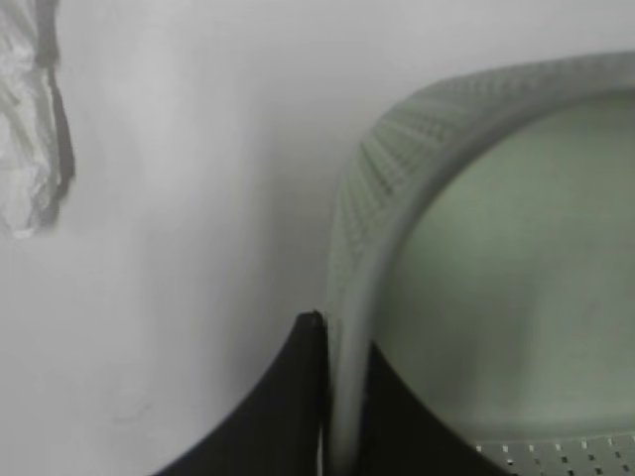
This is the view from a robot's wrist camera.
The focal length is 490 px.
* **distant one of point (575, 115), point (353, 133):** point (353, 133)
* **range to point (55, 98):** 0.18 m
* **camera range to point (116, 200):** 0.20 m
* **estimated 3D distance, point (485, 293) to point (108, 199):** 0.15 m
